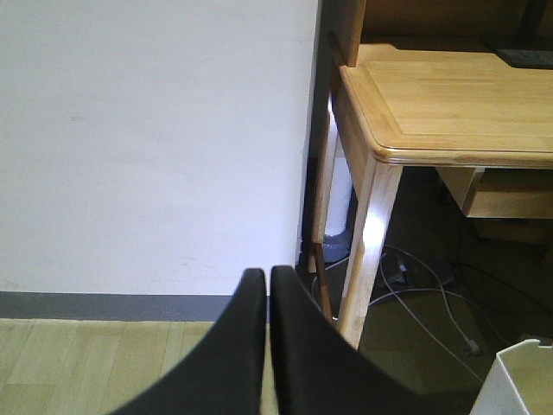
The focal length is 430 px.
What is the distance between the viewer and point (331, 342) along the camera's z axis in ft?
0.244

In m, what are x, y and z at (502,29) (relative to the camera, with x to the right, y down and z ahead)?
(0.524, -0.353, 0.957)

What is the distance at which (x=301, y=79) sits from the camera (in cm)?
79.5

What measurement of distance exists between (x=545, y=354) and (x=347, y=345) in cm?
72.6

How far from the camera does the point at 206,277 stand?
110.9 centimetres

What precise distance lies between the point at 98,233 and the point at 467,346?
1020 mm

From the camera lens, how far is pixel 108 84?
796mm

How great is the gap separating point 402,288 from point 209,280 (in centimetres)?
62.5

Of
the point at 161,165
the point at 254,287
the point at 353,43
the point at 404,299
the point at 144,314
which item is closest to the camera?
the point at 254,287

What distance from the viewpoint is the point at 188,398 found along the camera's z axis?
6.1 centimetres

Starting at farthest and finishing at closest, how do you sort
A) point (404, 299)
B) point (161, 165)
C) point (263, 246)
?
point (404, 299) → point (263, 246) → point (161, 165)

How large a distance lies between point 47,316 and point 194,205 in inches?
22.67

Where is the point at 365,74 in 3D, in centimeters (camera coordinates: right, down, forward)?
(17.4, -20.0, 75.4)

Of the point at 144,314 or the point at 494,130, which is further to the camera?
the point at 144,314

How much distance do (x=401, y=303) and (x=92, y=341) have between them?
2.895 feet

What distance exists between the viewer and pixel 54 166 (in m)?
0.901

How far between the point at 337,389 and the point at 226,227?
0.954 m

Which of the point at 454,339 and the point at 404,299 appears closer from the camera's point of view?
the point at 454,339

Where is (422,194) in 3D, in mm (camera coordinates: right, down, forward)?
(642, 22, 1759)

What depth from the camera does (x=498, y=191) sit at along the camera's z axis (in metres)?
0.589

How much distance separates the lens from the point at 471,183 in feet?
1.955

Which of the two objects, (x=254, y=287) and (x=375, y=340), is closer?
(x=254, y=287)

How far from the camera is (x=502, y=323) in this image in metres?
1.256
